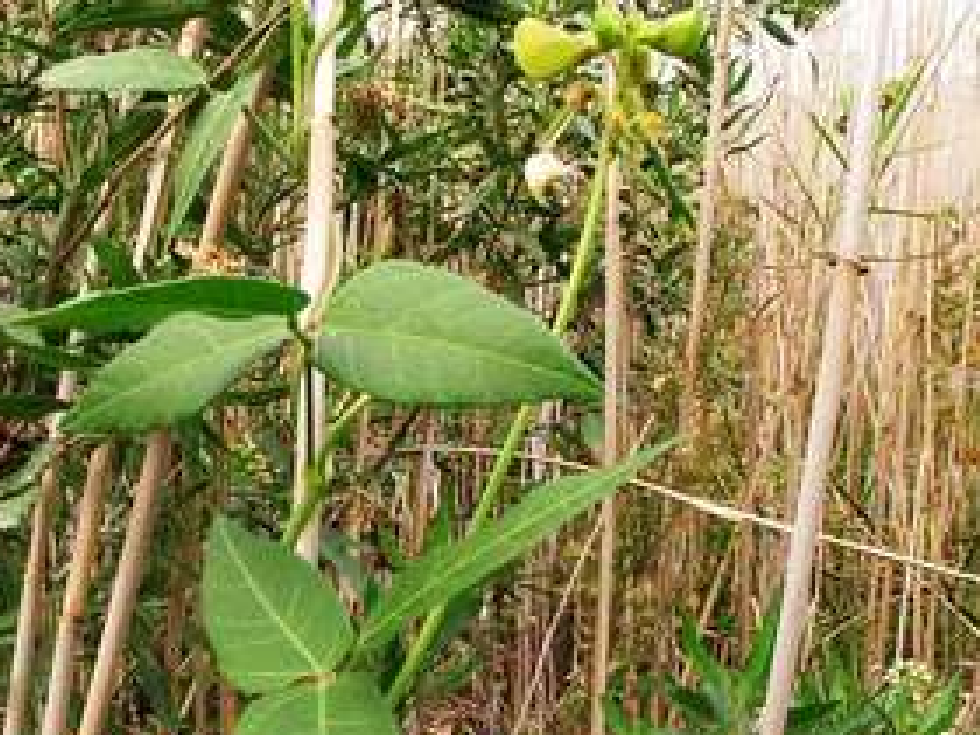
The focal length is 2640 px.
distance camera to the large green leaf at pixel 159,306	566 mm
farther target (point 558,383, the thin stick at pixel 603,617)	The thin stick at pixel 603,617
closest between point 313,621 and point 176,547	Point 313,621
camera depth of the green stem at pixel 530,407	626 mm
